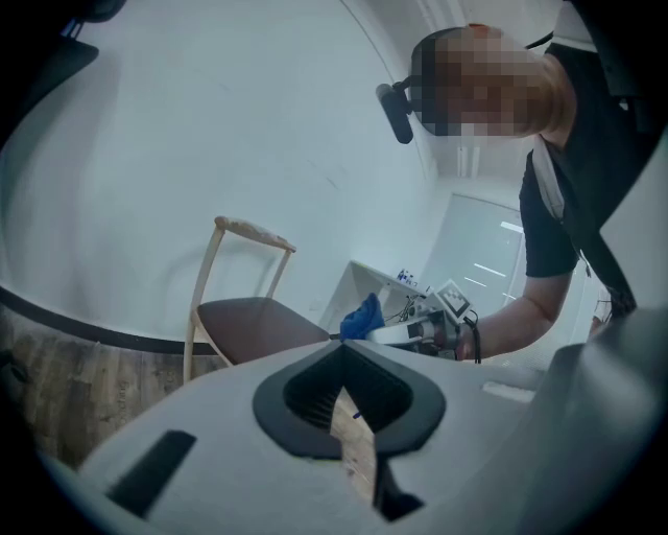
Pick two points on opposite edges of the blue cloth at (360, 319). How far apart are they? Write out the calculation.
Real span ≈ 3.7 cm
Edges: (353, 311), (371, 330)
Span in the image = √((371 - 353)² + (330 - 311)²) = 26 px
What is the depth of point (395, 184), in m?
1.260
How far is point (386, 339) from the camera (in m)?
0.202
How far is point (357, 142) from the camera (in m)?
0.823
